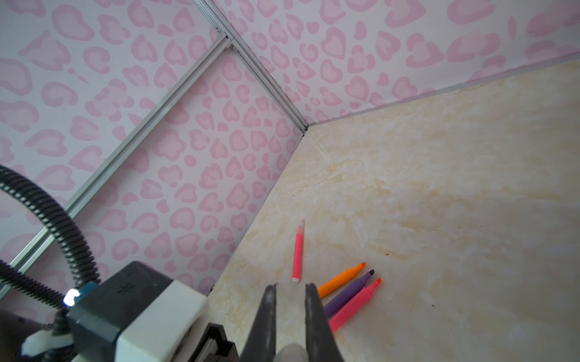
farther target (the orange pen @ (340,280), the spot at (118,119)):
the spot at (118,119)
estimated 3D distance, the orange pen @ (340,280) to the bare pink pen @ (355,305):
4.3 cm
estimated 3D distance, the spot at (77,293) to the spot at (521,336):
35.5 cm
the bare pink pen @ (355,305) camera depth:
30.2 cm
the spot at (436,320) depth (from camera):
24.2 cm
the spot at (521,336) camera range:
19.5 cm
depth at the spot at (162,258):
61.1 cm
